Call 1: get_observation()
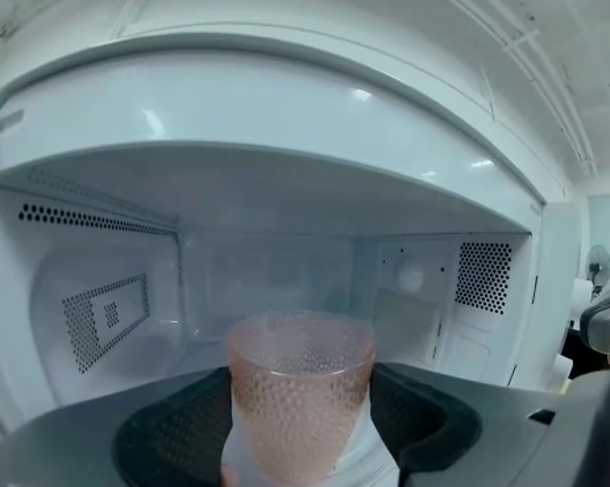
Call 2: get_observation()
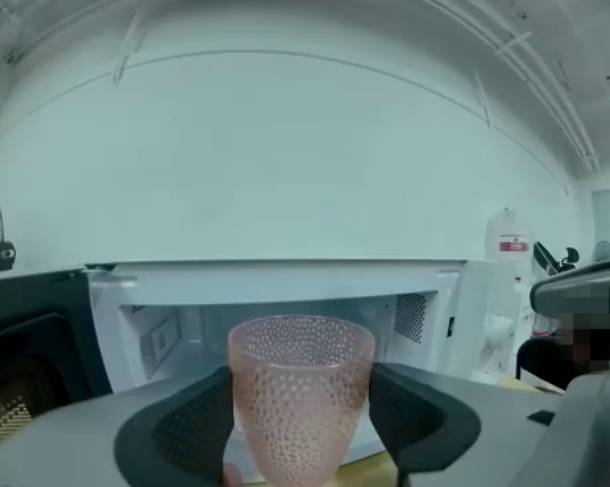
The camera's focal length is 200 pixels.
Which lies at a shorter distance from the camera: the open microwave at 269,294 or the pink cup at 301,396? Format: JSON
{"result": "pink cup"}
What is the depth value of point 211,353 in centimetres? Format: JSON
{"result_cm": 33.1}
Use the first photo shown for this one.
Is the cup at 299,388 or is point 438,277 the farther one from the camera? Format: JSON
{"result": "point 438,277"}
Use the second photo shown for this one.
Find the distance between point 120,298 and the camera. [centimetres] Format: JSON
{"result_cm": 10.1}
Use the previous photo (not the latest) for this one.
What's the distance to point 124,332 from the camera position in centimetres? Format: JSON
{"result_cm": 13.6}
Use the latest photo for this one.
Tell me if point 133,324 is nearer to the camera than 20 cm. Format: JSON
{"result": true}
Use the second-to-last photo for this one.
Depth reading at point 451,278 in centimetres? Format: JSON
{"result_cm": 16.7}
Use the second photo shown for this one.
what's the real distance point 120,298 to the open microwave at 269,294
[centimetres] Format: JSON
{"result_cm": 10.5}
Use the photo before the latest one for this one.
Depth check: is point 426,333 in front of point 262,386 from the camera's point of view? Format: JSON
{"result": false}
